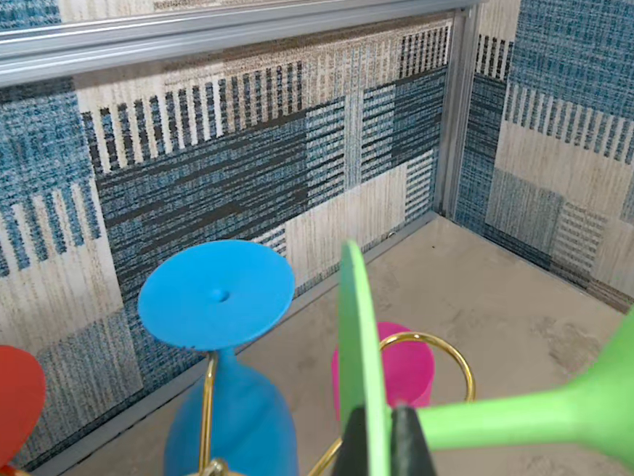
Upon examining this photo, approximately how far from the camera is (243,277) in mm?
275

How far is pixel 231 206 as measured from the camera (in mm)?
607

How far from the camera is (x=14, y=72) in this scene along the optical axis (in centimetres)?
35.4

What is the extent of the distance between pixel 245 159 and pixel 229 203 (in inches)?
2.05

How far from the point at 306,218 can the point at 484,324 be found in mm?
281

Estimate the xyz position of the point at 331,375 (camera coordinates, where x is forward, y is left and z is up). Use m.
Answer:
(0.616, -0.022, -0.148)

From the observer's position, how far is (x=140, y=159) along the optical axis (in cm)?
50.7

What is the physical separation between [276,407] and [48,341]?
12.47 inches

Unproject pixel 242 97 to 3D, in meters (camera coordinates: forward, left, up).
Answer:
(0.549, 0.081, 0.149)

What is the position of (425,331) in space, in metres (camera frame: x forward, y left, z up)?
(0.661, -0.147, -0.113)

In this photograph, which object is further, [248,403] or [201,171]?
[201,171]

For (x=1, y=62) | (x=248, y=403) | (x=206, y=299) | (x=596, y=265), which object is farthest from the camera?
(x=596, y=265)

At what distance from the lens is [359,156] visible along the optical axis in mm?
720

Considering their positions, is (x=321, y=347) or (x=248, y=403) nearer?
(x=248, y=403)

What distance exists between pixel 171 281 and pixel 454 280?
0.547 m

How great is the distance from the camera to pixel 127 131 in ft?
1.585

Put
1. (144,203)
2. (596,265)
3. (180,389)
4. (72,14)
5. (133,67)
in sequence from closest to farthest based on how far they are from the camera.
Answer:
1. (72,14)
2. (133,67)
3. (144,203)
4. (180,389)
5. (596,265)

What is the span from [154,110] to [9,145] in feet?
0.387

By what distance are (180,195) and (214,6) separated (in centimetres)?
19.2

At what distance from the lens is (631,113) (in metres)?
0.601

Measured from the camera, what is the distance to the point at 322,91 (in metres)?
0.621

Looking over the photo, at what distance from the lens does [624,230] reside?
26.80 inches

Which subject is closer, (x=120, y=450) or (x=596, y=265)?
(x=120, y=450)
